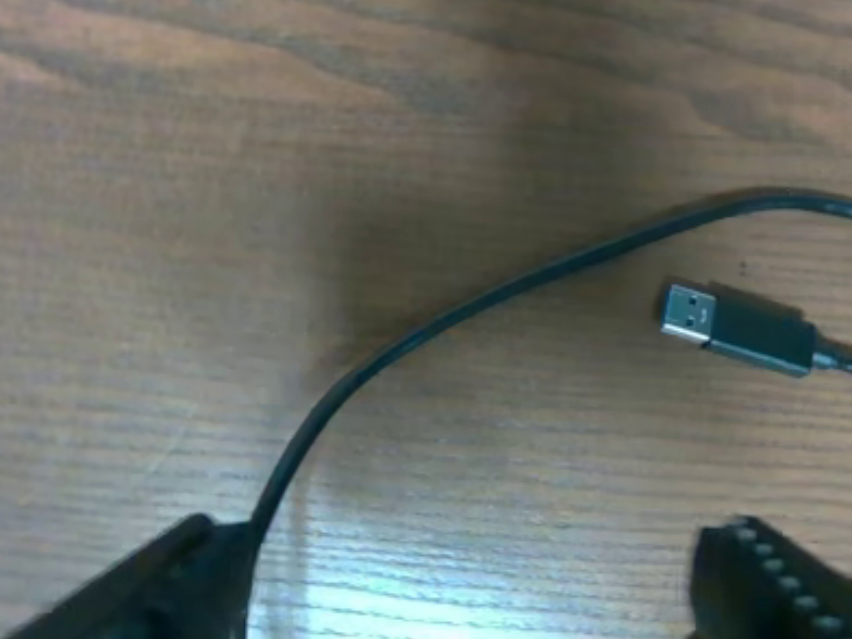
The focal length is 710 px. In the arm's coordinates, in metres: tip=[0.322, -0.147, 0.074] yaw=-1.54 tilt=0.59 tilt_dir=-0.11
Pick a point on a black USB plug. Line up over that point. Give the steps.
Black USB plug: at (742, 327)
Where the gripper would land: (438, 485)
Offset right in the picture ≈ 0.077 m
Offset up in the picture ≈ 0.042 m
Picture right, in the arm's axes = (cos(yaw), sin(yaw)) = (cos(-1.54), sin(-1.54)) = (0.031, -1.000)
Picture up, in the arm's axes = (-sin(yaw), cos(yaw)) = (1.000, 0.031)
Move = offset right × picture right + offset up × picture up = 0.077 × (0.031, -1.000) + 0.042 × (1.000, 0.031) = (0.044, -0.076) m
Goal = tip + move = (0.322, -0.147) + (0.044, -0.076) = (0.366, -0.223) m
Length of the move = √(0.044² + (-0.076)²) = 0.088 m
Lined up to begin with (within 0.02 m)? 0.088 ≥ 0.02, so no
